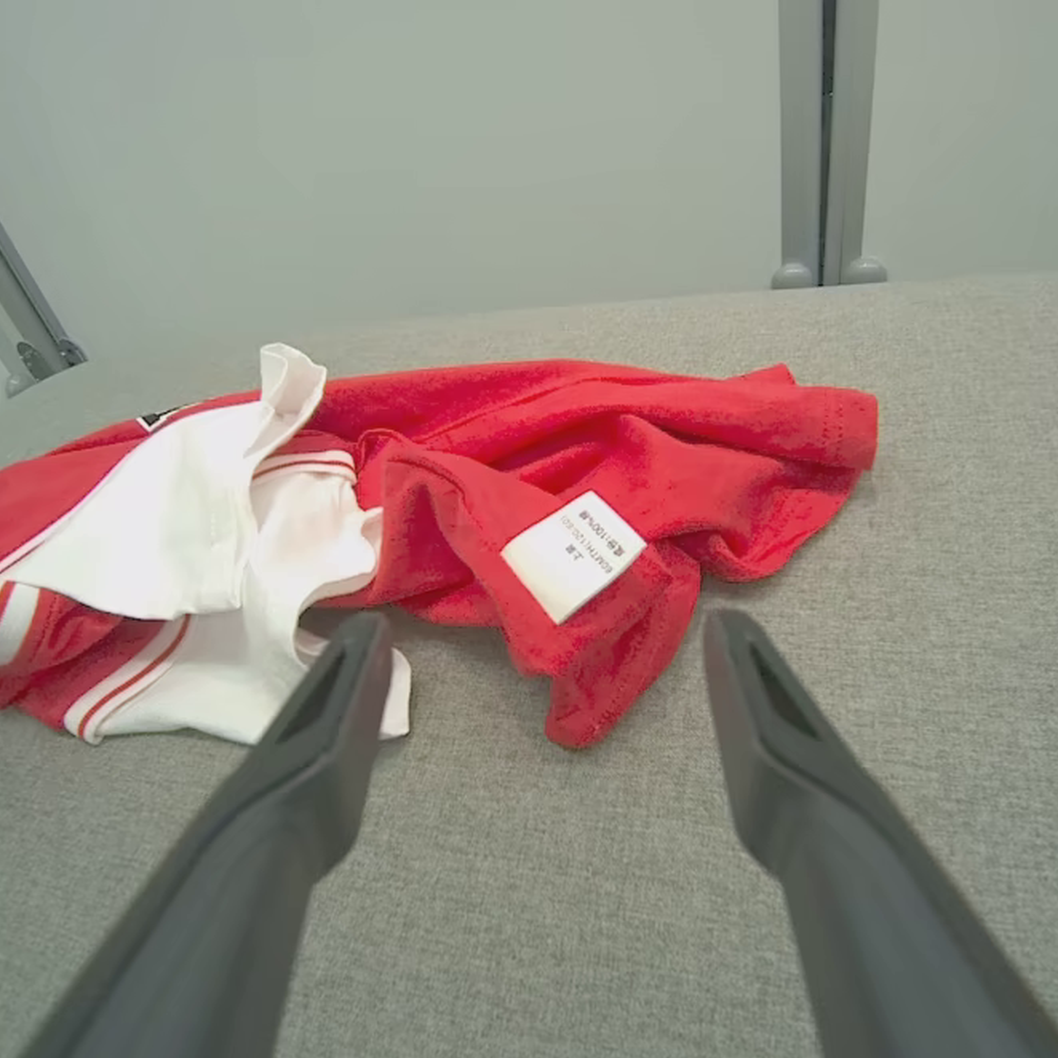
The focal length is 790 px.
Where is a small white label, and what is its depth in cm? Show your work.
Location: (571, 553)
Opposite edges: (528, 588), (618, 516)
Size in pixels = √((618 - 528)² + (588 - 516)²) = 115 px
Physical size ≈ 3.2 cm
Depth = focal length · physical size / size in pixels = 790 · 3.2 / 115 = 22.0 cm
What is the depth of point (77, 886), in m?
0.254
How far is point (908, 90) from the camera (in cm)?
65.8
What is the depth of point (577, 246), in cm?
83.3
